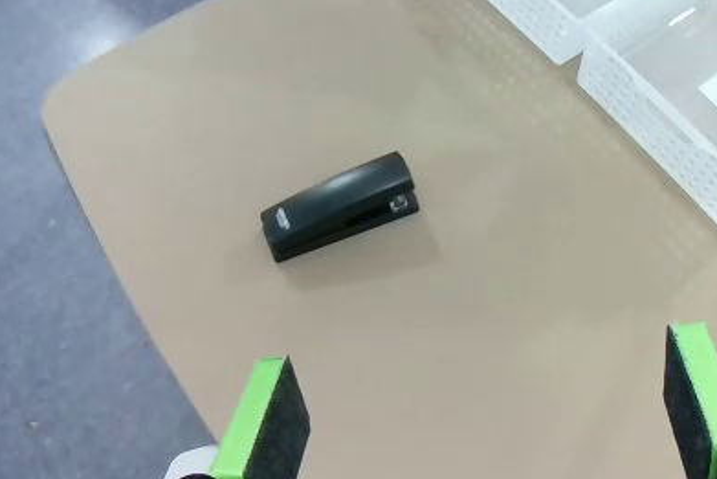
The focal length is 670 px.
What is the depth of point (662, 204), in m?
0.552
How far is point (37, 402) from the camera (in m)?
1.214
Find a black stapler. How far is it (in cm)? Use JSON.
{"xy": [369, 195], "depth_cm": 47.9}
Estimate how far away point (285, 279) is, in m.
0.487
